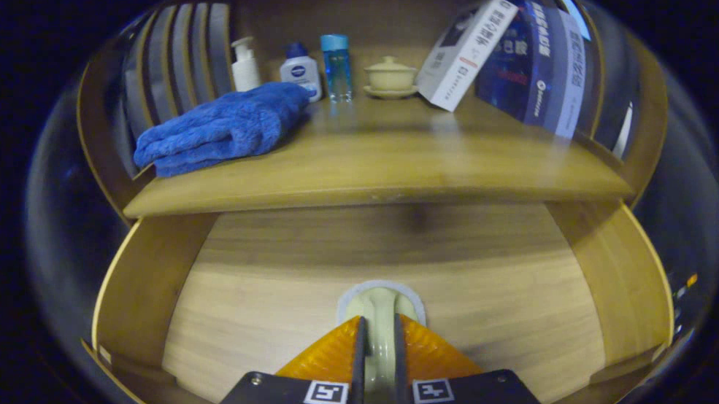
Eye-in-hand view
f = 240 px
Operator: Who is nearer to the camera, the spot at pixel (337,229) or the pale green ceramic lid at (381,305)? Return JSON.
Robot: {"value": "pale green ceramic lid at (381,305)"}
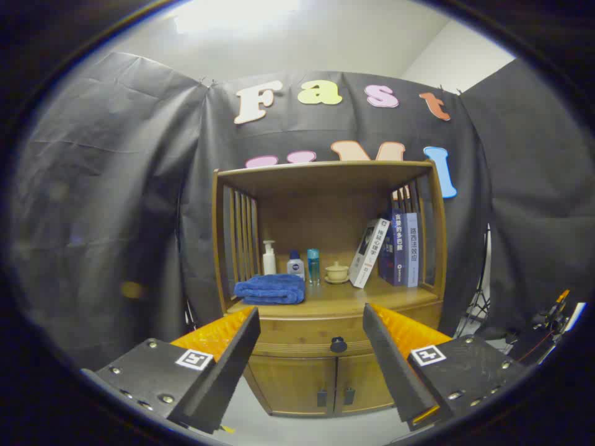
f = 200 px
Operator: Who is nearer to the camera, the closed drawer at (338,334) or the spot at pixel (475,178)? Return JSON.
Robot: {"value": "closed drawer at (338,334)"}
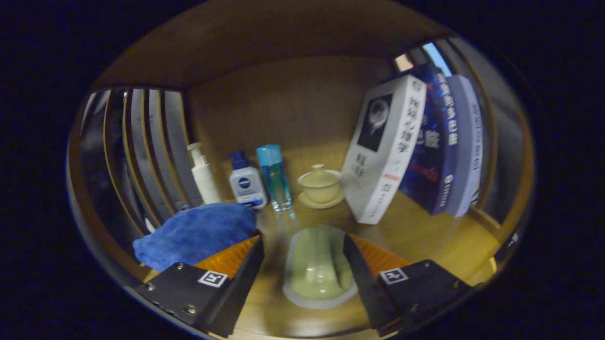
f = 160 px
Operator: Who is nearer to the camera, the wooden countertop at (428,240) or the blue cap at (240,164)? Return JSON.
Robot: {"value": "wooden countertop"}
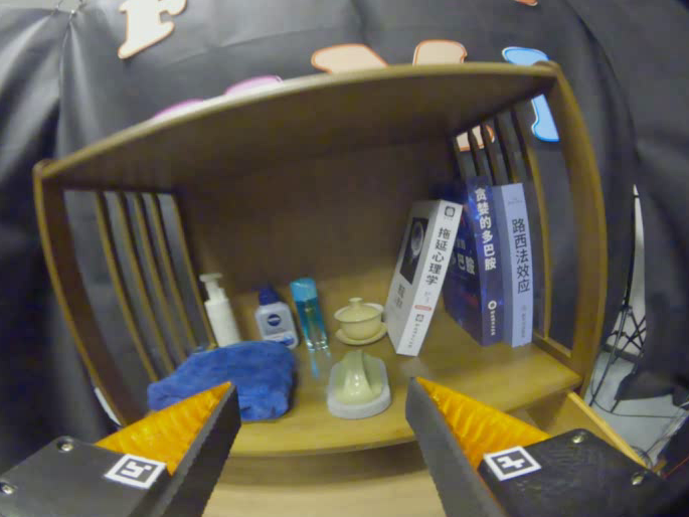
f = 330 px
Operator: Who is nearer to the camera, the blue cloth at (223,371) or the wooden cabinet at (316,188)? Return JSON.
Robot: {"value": "blue cloth"}
